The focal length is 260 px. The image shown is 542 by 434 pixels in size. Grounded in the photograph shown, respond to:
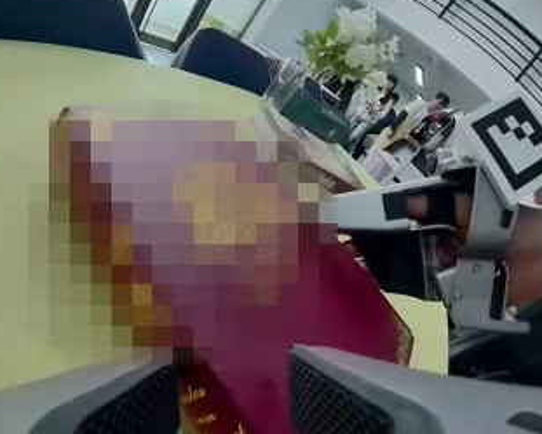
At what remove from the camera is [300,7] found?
3.57 m

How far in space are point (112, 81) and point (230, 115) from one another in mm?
200

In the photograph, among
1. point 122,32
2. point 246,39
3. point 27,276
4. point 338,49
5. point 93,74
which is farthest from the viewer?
point 246,39

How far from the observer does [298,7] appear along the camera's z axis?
3.55 m

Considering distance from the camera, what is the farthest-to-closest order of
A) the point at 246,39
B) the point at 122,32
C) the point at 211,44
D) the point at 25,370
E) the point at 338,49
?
the point at 246,39 → the point at 211,44 → the point at 338,49 → the point at 122,32 → the point at 25,370

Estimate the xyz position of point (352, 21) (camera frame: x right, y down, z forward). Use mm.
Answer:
(165, -367, 432)

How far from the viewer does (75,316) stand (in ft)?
0.35

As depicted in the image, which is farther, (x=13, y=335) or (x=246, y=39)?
(x=246, y=39)

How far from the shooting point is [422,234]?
7.37 inches

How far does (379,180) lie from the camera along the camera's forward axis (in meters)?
1.54

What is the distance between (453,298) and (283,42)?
15.919ft

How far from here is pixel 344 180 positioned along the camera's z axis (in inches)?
18.30

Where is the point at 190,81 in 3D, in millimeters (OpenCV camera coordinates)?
(-144, -257, 446)

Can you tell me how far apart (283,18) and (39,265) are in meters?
4.67

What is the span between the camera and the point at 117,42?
0.35 meters

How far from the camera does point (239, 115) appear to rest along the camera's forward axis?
0.46 meters

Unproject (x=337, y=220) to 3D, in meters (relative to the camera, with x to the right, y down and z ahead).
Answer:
(0.047, 0.002, 0.186)

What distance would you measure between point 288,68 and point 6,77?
1.634 feet

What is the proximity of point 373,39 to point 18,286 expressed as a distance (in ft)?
1.99

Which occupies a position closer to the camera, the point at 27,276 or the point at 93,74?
the point at 27,276

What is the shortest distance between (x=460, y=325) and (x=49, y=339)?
9.89 inches

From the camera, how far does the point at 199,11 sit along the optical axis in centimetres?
289.0

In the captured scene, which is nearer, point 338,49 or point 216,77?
point 338,49
